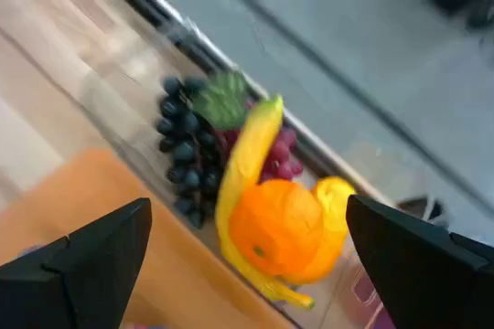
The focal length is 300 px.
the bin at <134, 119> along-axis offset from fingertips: 219 mm
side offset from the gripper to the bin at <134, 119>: left: 111 mm
